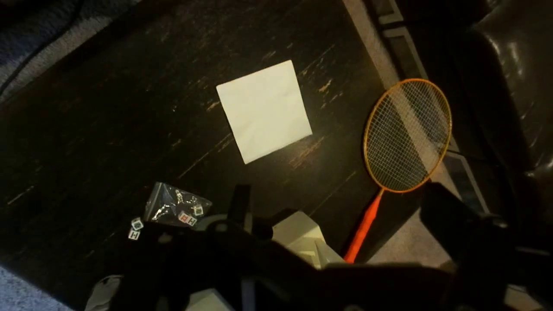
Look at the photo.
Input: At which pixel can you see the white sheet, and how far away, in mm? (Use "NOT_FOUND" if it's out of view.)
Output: (265,111), 662 millimeters
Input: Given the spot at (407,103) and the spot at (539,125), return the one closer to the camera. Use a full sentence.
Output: Of the two, the spot at (407,103) and the spot at (539,125), the one nearest the camera is the spot at (407,103).
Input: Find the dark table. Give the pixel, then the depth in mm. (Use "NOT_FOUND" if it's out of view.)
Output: (142,130), 580 millimeters
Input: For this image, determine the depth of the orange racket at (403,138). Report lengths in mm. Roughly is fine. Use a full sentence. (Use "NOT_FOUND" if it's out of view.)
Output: The orange racket at (403,138) lies at roughly 801 millimeters from the camera.
